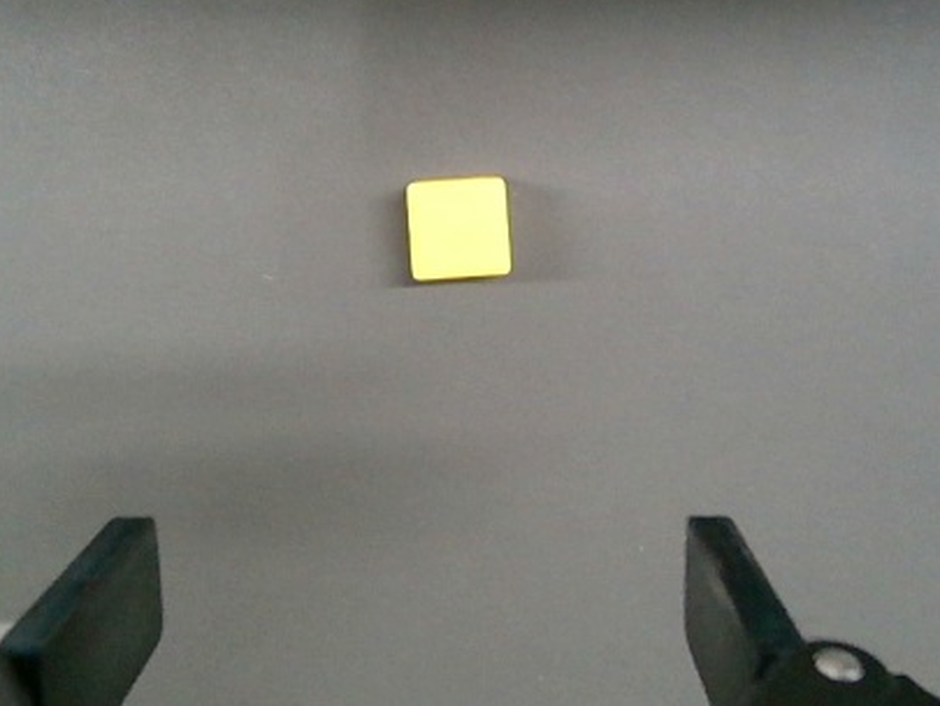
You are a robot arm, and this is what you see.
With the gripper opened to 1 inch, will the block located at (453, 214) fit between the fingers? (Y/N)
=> N
